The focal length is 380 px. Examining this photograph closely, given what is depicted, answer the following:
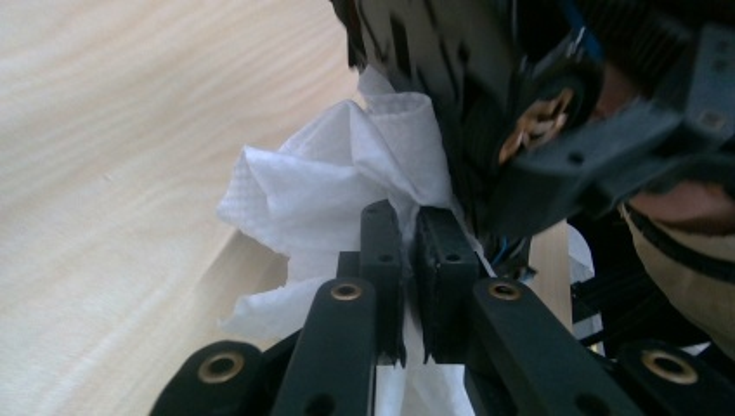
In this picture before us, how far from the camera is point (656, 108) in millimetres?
77

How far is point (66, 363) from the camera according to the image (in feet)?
0.402

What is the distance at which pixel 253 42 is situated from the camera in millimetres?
275

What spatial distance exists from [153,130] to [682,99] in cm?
20.8

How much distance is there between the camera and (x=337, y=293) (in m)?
0.068

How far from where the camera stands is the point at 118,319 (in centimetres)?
13.6

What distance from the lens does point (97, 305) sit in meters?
0.136

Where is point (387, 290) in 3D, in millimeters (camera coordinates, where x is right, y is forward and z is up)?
(4, 74, -16)

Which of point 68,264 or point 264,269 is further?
point 264,269

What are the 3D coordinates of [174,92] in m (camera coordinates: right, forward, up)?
(-0.109, 0.210, 0.065)

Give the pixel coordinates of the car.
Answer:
[486,104]

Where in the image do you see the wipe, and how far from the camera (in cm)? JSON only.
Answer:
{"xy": [337, 184], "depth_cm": 10.0}

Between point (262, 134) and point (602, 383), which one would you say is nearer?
point (602, 383)

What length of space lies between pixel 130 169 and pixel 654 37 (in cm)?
20.5

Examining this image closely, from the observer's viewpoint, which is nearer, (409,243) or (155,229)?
(409,243)

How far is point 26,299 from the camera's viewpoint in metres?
0.127

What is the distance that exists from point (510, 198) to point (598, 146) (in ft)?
0.060

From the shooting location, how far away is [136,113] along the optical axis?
18.9cm
